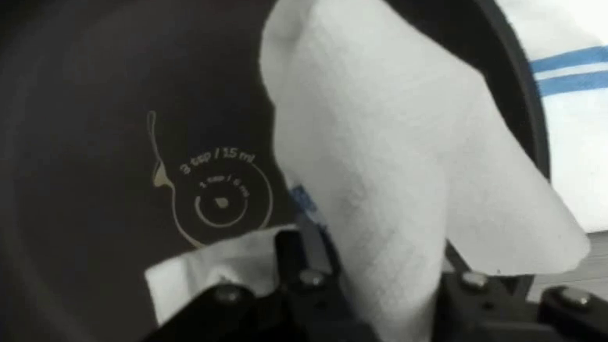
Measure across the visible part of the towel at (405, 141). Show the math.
Real size ≈ 5.7 cm
Opposite edges: (307, 205), (487, 88)
Apparent size = sqrt((487 - 307)^2 + (205 - 88)^2) = 215 px
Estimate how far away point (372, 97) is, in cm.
13.0
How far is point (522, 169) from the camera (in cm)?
15.9
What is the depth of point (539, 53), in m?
0.300
